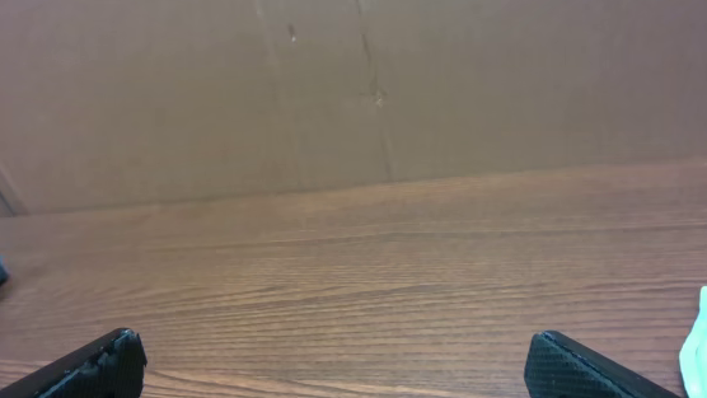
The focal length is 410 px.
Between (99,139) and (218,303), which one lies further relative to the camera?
(99,139)

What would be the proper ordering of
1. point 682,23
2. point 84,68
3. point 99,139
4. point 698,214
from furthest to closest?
1. point 99,139
2. point 84,68
3. point 682,23
4. point 698,214

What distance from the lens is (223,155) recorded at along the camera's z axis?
2.254 feet

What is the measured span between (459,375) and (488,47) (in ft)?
1.31

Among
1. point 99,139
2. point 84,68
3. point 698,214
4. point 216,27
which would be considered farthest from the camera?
point 99,139

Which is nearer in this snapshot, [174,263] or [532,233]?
[532,233]

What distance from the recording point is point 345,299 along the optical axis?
40.9cm

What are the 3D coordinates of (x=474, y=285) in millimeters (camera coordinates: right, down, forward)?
(114, 81, 392)

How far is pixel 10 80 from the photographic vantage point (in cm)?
70.7

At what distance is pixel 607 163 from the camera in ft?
1.85

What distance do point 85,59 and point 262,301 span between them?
1.750 feet

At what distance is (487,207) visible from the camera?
517mm

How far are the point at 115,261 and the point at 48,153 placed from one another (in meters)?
0.36

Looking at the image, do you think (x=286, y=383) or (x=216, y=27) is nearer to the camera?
(x=286, y=383)

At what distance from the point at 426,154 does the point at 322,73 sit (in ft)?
0.63

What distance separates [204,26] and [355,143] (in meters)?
0.28

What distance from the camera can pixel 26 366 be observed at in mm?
402

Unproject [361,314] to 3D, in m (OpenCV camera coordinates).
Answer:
(0.007, 0.108, 0.384)

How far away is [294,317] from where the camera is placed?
397 mm

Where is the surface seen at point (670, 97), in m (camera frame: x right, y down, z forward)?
(0.382, -0.123, 0.511)

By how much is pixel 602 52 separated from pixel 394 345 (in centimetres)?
42.7

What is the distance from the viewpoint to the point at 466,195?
21.98 inches

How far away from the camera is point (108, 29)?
621 millimetres
